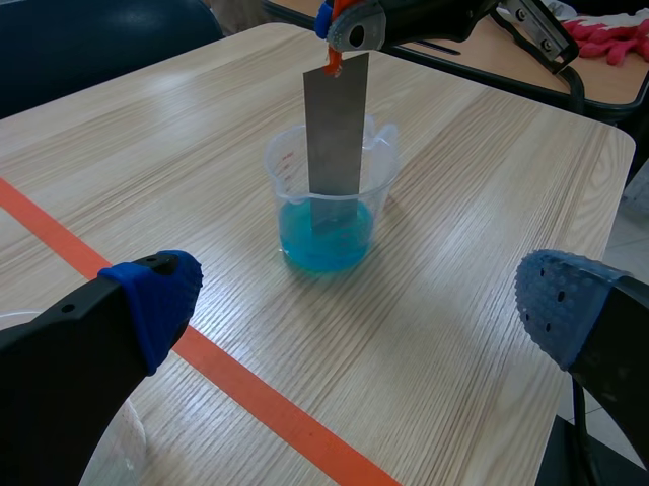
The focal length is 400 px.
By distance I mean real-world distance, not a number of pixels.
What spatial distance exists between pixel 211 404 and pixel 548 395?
0.216 meters

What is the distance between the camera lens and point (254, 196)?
379 millimetres

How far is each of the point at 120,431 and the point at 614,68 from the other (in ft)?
2.636

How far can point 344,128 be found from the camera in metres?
0.250

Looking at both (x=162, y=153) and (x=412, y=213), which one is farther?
(x=162, y=153)

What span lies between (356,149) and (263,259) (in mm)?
120

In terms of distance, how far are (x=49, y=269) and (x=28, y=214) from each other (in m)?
0.078

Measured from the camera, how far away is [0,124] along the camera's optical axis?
44.4 cm

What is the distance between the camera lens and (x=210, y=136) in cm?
44.5

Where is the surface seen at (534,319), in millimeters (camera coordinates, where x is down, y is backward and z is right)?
(18, -105, 55)

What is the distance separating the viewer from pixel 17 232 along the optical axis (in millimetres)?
337

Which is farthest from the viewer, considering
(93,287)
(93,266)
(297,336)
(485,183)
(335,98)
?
(485,183)

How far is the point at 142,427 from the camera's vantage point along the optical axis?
0.764ft

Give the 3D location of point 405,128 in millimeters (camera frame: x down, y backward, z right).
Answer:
(-147, -474, 92)

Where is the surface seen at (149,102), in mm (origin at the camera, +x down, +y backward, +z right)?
(-184, -490, -220)

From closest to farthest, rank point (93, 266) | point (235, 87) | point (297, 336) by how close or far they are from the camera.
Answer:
1. point (297, 336)
2. point (93, 266)
3. point (235, 87)

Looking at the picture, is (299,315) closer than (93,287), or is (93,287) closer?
(93,287)

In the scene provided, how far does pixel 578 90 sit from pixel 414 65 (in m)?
0.229

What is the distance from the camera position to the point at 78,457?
0.244 feet

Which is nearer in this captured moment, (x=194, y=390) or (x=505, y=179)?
(x=194, y=390)

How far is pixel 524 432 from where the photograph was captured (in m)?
0.241

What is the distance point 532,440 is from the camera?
23.8 cm

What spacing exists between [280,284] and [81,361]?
0.238 metres
